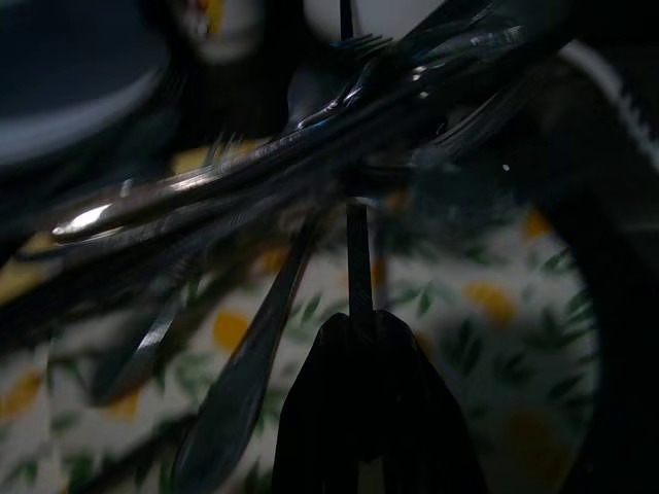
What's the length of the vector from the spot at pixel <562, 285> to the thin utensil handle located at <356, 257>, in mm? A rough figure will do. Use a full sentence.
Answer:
The actual distance between the spot at pixel <562, 285> and the thin utensil handle located at <356, 257> is close to 85 millimeters.
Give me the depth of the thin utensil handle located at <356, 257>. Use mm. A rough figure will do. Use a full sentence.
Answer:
The distance between the lens and the thin utensil handle located at <356, 257> is 132 millimeters.
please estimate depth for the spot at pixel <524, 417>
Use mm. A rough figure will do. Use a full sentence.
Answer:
The camera's distance to the spot at pixel <524, 417> comes out to 130 millimeters.
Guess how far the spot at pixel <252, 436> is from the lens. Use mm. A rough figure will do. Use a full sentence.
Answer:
The photo places the spot at pixel <252, 436> at a depth of 123 millimeters.
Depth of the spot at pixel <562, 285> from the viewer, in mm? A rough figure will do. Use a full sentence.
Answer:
The camera is separated from the spot at pixel <562, 285> by 158 millimeters.
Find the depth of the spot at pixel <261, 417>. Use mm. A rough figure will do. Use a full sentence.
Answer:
The depth at the spot at pixel <261, 417> is 126 millimeters.
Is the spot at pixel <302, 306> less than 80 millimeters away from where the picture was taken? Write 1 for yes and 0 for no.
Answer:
0
